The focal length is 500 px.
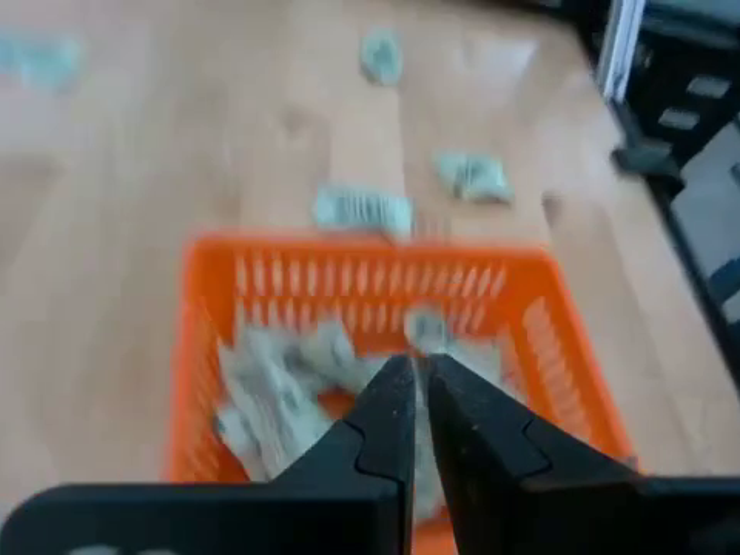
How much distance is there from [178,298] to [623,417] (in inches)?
8.84

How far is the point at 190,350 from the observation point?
0.533 ft

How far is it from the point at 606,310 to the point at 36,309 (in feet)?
0.95

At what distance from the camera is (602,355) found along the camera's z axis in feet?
0.87

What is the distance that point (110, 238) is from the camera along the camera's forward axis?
242mm

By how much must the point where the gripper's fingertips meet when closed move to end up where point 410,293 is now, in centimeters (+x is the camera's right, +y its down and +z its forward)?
(0.8, -1.3, 11.0)

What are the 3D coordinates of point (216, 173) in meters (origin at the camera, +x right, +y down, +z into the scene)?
(-0.086, -0.059, 0.282)

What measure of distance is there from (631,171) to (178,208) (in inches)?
12.42

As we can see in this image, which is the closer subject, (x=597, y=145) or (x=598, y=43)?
(x=597, y=145)

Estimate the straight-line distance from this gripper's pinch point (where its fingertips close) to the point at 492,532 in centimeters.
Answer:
4.4

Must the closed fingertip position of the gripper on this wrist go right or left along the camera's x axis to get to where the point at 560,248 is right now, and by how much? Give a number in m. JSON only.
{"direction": "right", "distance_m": 0.107}

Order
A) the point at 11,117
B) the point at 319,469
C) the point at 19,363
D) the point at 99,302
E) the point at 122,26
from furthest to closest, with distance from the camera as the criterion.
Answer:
the point at 122,26 → the point at 11,117 → the point at 99,302 → the point at 19,363 → the point at 319,469

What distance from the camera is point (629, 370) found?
0.868 ft

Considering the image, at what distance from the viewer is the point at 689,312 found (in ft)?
0.98

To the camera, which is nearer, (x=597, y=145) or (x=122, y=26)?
(x=122, y=26)

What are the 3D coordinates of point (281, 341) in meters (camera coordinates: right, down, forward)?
(-0.035, 0.026, 0.199)

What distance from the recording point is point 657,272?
0.31m

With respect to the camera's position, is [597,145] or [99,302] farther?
[597,145]

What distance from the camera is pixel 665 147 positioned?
1.964 ft

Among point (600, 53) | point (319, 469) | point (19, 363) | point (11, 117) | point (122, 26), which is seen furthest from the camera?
point (600, 53)

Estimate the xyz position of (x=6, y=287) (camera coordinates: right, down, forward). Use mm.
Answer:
(-159, 4, 217)

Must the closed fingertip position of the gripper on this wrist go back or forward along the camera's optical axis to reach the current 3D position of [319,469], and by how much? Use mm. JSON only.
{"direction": "back", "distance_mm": 49}

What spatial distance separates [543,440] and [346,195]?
0.24 m

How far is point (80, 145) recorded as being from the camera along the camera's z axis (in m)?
0.27

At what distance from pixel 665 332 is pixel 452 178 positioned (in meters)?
0.15

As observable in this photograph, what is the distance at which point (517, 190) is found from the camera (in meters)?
0.33

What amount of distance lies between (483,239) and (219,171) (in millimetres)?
158
